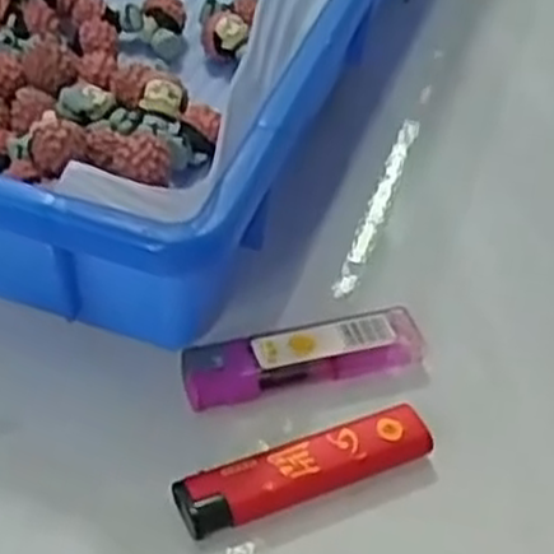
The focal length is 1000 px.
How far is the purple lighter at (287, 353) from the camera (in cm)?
32.6
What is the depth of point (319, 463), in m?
0.29
